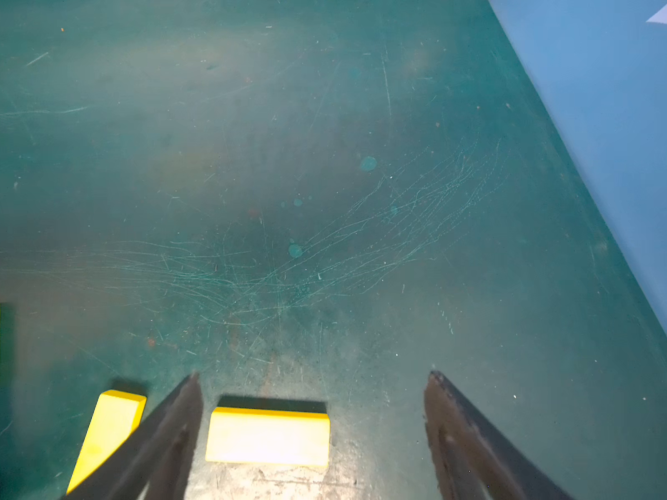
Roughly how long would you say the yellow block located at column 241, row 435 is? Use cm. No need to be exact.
9 centimeters
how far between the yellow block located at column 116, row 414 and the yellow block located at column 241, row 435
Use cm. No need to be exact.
10 centimeters
